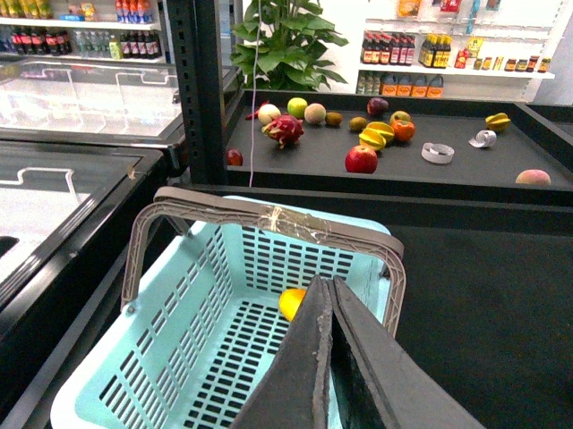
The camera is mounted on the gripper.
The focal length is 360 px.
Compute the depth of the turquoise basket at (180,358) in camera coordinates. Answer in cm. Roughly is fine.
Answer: approx. 49 centimetres
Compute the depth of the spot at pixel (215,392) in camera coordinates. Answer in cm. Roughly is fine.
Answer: approx. 51 centimetres
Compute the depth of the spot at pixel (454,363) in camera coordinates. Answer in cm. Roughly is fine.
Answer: approx. 58 centimetres
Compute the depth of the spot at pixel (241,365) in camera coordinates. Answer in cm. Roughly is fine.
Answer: approx. 55 centimetres
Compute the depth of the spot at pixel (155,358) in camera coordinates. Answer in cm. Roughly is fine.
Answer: approx. 43 centimetres
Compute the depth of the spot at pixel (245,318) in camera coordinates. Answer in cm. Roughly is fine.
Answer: approx. 62 centimetres
